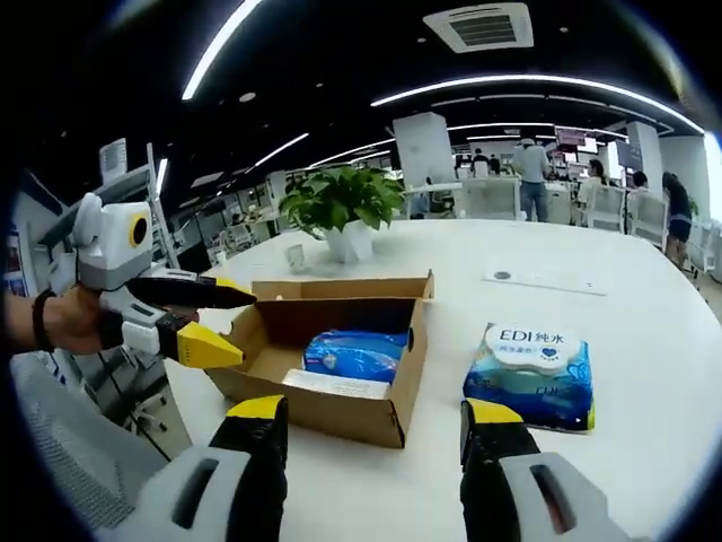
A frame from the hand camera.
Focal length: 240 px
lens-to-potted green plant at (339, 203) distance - 60.3 centimetres
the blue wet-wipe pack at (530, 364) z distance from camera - 17.8 centimetres
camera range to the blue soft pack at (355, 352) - 26.4 centimetres
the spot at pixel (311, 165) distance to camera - 551.0 centimetres
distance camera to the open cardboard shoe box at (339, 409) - 18.9 centimetres
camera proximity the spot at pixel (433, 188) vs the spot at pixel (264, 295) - the spot at pixel (264, 295)
